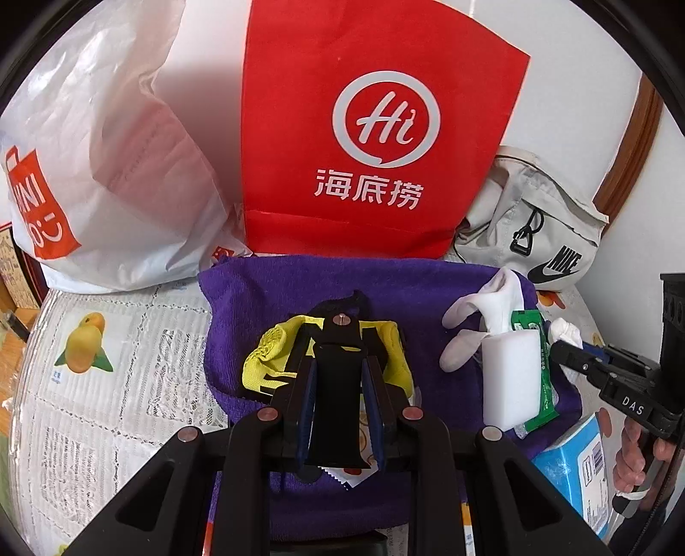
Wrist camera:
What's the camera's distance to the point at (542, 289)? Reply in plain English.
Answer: From the look of it, the point at (542, 289) is 32.5 cm from the camera.
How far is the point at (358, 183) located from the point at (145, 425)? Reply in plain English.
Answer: Measured in 3D, the distance from the point at (358, 183) to the point at (145, 425) is 26.2 cm.
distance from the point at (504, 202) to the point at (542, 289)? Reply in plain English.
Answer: The 3D distance between the point at (504, 202) and the point at (542, 289) comes to 17.5 cm.
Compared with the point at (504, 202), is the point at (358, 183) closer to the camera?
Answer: Yes.
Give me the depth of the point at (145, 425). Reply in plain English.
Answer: The picture puts the point at (145, 425) at a depth of 14.0 cm.
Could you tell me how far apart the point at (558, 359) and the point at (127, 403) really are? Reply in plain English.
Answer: The distance separating the point at (558, 359) and the point at (127, 403) is roughly 35.3 cm.
